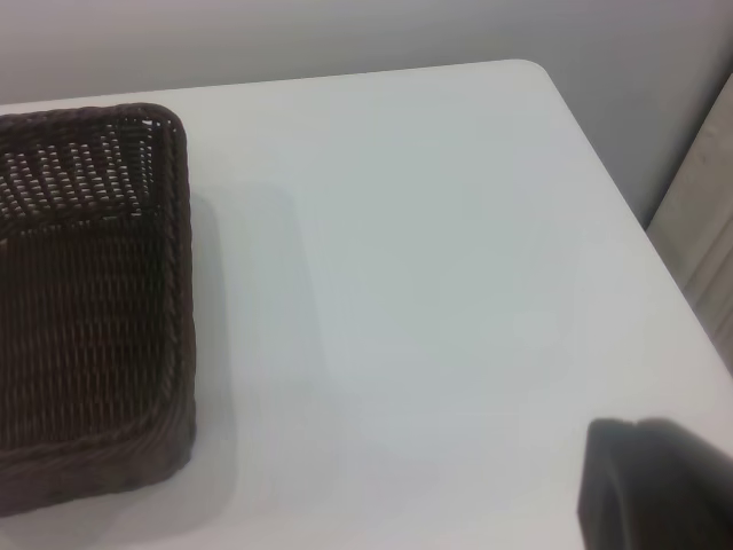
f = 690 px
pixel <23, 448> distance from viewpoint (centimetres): 33.1
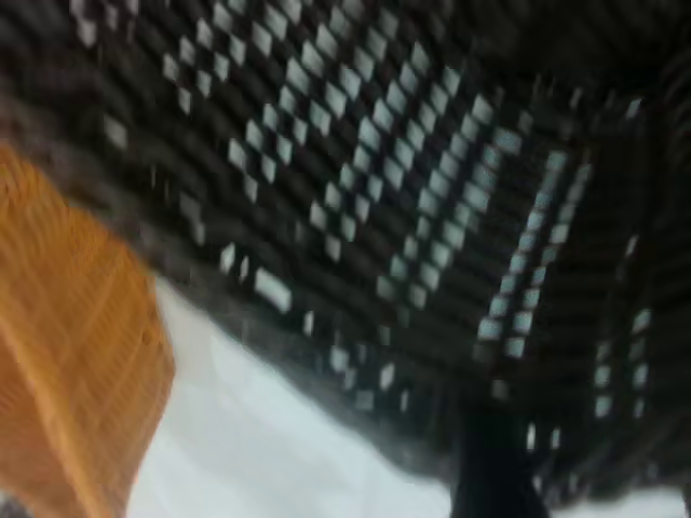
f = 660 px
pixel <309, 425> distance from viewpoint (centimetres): 33.6
